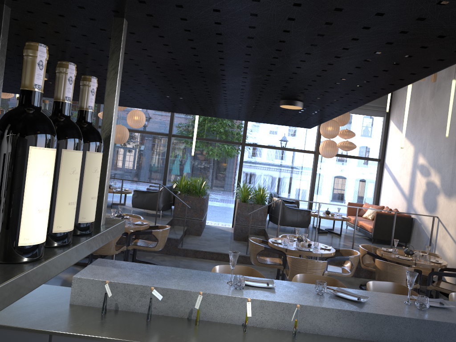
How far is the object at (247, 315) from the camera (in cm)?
246.4
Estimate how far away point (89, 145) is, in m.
0.905
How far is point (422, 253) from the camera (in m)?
6.966
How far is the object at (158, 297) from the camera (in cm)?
248.9
